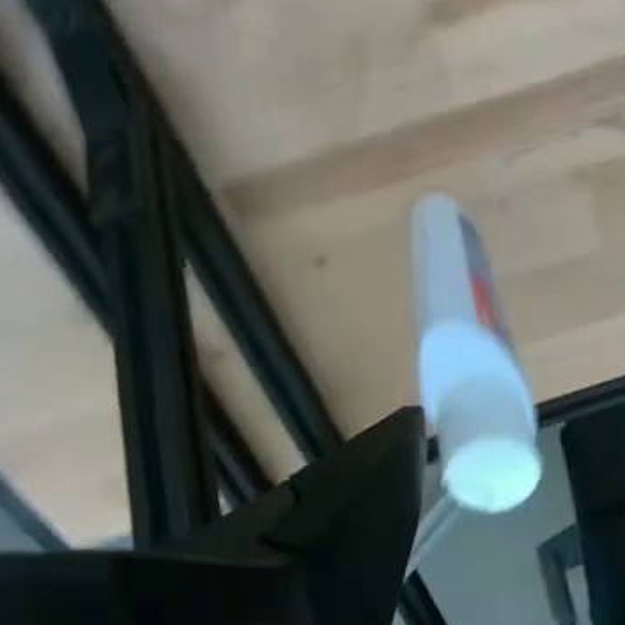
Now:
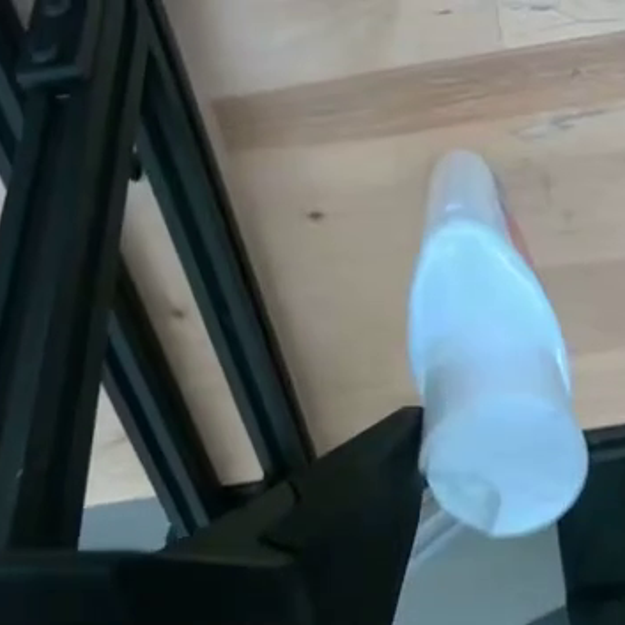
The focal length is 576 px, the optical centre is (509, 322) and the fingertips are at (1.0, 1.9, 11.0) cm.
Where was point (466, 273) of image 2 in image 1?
[454, 351]
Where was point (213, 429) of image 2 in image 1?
[260, 440]
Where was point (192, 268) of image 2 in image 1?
[231, 323]
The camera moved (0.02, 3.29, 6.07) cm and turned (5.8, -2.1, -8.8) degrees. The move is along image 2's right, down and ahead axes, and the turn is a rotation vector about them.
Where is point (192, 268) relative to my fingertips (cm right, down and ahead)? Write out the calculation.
Same point in image 1: (231, 323)
Lens distortion: small
Without the rotation = (231, 323) rotated by (-5.8, 2.1, 8.8) degrees = (255, 340)
Parallax in y = 340 - 268 = 72 px
Pixels from centre = 340 - 322 = 18 px
Depth = (focal length * move down - pixels from centre * move ahead) / parallax = (576 * 3.29 - 18 * 6.07) / 72 = (1895.04 - 109.26) / 72 = 1785.78 / 72 = 24.8 cm
Right of the camera ≈ -13.8 cm
Down from the camera ≈ -2.4 cm
Offset = (right, down, depth) - fingertips = (-13.8, -2.4, 24.8) - (1.0, 1.9, 11.0) = (-14.8, -4.3, 13.8) cm
Between the fingers? no
